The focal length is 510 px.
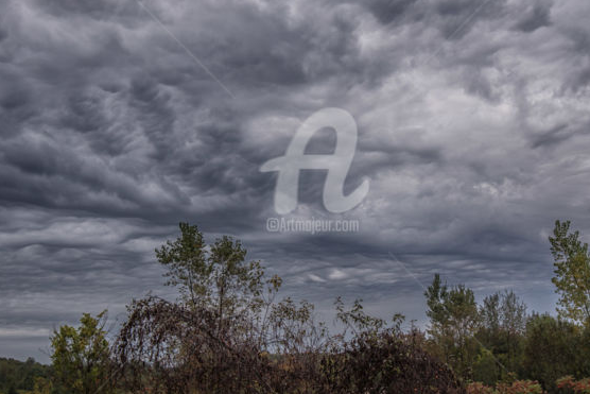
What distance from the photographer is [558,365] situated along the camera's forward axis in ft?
60.3

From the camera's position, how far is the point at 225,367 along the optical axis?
6.69 m

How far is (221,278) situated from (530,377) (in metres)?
12.1

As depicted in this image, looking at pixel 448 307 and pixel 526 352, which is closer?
pixel 526 352

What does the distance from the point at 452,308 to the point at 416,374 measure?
19258 millimetres

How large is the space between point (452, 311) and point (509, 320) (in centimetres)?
310

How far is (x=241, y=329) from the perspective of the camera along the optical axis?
713 centimetres

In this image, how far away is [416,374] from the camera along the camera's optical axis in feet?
23.2

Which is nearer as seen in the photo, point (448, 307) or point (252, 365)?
point (252, 365)

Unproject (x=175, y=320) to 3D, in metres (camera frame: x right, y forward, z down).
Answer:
(-1.58, 6.88, 1.63)

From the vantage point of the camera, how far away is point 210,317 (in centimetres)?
702

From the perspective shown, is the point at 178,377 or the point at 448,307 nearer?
the point at 178,377

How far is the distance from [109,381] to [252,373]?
2.09 meters

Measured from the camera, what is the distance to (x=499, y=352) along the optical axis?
2160 cm

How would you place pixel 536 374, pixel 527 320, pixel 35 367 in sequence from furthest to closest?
pixel 35 367
pixel 527 320
pixel 536 374

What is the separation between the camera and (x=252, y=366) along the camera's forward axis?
6.69 metres

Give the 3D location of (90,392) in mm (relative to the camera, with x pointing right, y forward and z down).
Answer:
(-3031, 7816, 2900)

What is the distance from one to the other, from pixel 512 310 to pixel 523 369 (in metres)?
7.44

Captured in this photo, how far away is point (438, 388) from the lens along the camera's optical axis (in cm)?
717

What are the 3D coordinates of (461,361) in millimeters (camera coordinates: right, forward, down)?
(6525, 20068, 6452)

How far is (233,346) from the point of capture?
6844mm

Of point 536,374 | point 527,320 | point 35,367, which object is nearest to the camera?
point 536,374

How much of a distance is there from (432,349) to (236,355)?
6875 millimetres
